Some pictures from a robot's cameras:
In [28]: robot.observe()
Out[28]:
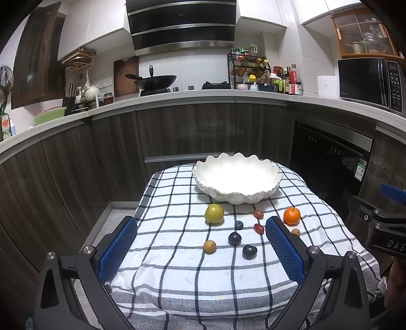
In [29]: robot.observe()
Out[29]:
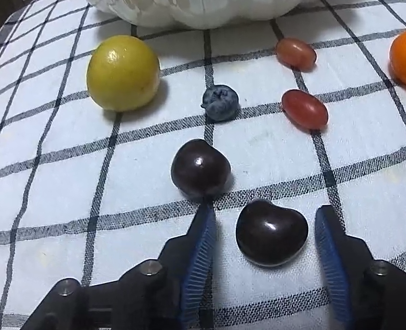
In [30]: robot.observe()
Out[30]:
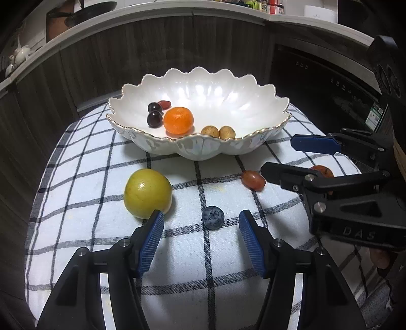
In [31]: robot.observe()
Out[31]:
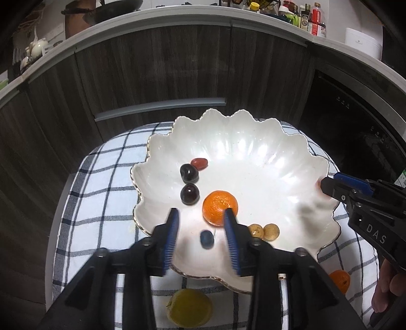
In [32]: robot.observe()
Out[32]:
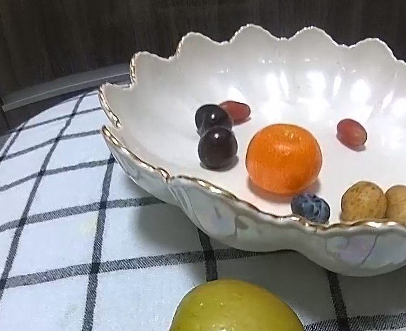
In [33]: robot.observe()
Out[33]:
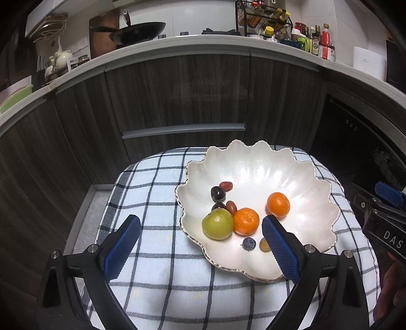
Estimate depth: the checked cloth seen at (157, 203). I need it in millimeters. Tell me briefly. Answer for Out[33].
Somewhere near 298 mm.
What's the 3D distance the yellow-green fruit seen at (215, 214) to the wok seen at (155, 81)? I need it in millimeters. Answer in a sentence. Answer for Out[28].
My estimate is 979 mm.
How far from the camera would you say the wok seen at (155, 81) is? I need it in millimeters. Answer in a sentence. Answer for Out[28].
It's roughly 908 mm from the lens.
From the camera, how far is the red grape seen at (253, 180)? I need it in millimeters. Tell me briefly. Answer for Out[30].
About 165 mm.
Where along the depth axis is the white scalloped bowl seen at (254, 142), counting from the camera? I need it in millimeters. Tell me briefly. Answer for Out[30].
Around 150 mm.
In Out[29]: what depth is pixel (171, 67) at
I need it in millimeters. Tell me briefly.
Depth: 205 mm.
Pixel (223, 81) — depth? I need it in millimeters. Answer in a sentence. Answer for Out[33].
It's roughly 534 mm from the lens.
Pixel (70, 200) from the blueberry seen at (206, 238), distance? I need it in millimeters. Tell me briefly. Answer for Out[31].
About 246 mm apart.
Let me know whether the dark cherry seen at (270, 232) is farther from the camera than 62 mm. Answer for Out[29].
yes
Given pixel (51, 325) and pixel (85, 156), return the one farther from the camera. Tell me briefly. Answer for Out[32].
pixel (85, 156)
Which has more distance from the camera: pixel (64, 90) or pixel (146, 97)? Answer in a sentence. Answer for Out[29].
It's pixel (64, 90).
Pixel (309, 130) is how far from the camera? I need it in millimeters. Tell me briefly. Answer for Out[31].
Around 598 mm.
